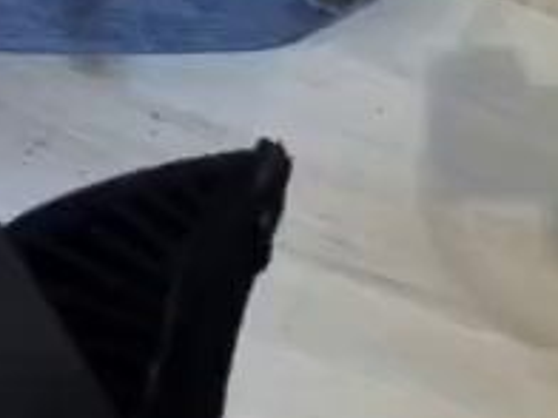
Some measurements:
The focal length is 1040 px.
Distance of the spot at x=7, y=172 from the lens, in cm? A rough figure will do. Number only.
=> 49
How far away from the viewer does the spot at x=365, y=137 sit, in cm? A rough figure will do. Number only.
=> 45
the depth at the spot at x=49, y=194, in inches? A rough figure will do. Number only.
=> 19
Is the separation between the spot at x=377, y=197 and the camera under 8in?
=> no
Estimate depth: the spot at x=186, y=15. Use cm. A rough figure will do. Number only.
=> 40
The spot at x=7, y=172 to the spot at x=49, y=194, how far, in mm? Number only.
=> 21
